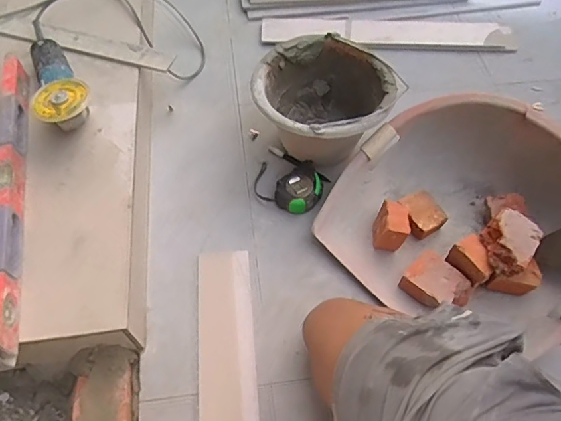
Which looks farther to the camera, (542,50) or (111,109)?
(542,50)

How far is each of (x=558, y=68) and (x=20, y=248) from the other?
123.1 cm

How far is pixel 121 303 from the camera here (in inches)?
27.28

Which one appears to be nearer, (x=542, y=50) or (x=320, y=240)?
(x=320, y=240)

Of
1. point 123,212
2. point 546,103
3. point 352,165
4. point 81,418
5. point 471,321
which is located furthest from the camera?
point 546,103

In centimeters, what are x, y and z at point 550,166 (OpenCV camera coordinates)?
(46.4, -7.6, 80.3)

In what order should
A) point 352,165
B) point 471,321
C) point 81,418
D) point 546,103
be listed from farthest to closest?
point 546,103
point 352,165
point 81,418
point 471,321

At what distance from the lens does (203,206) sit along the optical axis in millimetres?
878

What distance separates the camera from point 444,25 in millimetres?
1188

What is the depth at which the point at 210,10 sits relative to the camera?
3.928ft

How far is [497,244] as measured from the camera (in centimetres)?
73.0

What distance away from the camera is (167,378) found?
0.729 m

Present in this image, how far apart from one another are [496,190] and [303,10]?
65.4cm

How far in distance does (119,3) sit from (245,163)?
45.7 cm

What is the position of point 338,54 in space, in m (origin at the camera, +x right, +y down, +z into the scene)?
(0.112, -0.303, 0.909)

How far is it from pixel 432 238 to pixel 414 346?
0.356 m

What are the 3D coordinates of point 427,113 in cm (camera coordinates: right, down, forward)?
(26.4, -17.3, 83.9)

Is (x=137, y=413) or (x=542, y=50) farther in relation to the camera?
(x=542, y=50)

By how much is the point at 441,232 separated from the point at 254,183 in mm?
361

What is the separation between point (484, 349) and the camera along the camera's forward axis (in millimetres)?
511

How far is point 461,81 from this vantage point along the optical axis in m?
1.101

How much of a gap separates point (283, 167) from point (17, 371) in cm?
57.2

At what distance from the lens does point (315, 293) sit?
2.622 feet
